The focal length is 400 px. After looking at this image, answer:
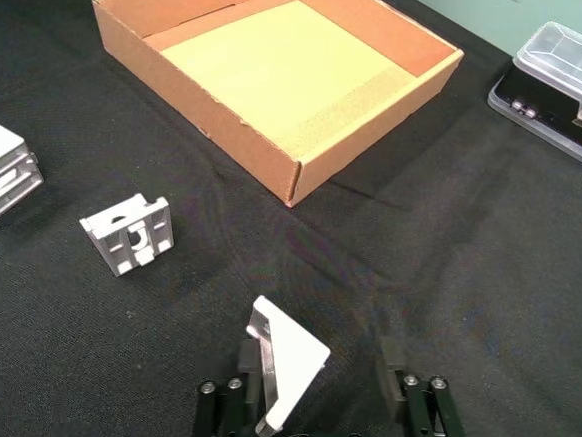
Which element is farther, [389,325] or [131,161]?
[131,161]

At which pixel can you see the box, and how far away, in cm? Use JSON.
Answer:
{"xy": [272, 86], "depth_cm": 30.9}

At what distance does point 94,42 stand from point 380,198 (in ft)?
0.820

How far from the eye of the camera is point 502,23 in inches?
25.00

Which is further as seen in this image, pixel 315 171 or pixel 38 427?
pixel 315 171

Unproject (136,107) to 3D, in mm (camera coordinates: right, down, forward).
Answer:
(-108, -77, 272)

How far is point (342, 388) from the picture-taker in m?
0.194

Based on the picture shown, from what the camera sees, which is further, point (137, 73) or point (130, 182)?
point (137, 73)

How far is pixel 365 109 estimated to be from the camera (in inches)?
12.38

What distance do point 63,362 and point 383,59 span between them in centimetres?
33.8

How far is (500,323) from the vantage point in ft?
0.754

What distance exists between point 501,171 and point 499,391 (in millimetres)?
170

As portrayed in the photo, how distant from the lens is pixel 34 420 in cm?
16.4

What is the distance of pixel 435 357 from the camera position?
0.692 feet

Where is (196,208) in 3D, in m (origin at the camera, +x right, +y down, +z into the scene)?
(-0.057, -0.006, 0.236)

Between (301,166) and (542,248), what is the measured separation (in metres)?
0.181

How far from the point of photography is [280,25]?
36.1 centimetres

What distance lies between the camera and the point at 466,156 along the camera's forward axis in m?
0.307
